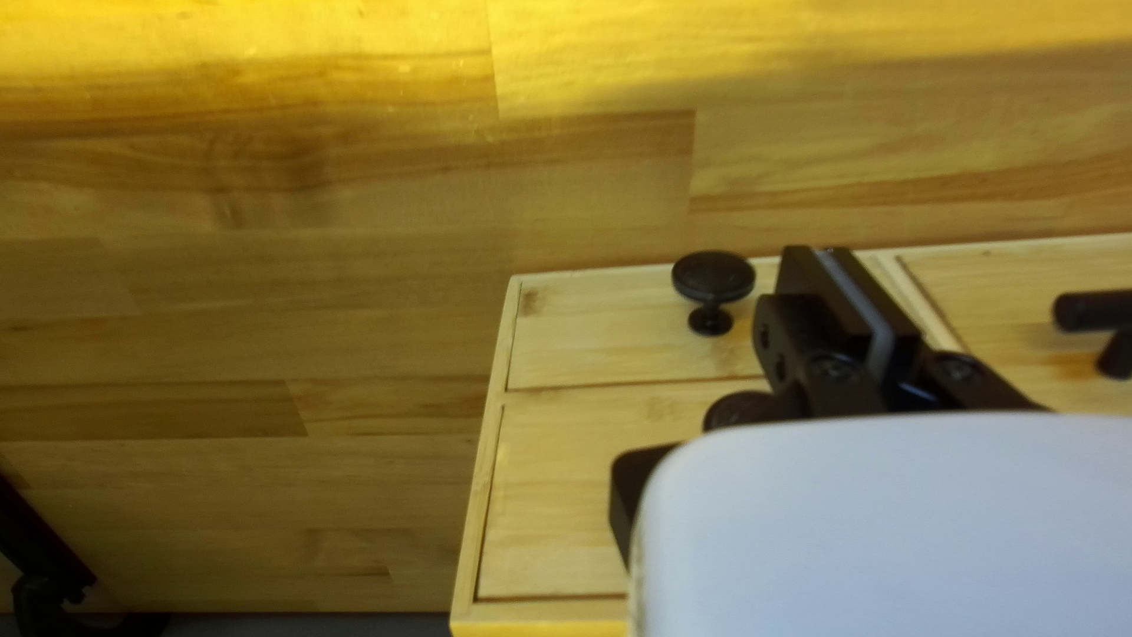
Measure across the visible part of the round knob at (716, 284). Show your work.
Real size ~ 3.1 cm
Edge pixels: (703, 251), (732, 325)
Size in pixels = sqrt((732 - 703)**2 + (325 - 251)**2) = 79 px
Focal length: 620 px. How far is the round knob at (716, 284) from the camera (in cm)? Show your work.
Depth = focal length * real size / size in pixels = 620 * 3.1 / 79 = 24.3 cm
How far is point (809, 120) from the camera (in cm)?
24.3
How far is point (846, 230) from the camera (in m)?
0.271
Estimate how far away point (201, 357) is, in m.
0.327
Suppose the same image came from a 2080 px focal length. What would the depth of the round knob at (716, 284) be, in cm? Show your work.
Depth = focal length * real size / size in pixels = 2080 * 3.1 / 79 = 81.6 cm
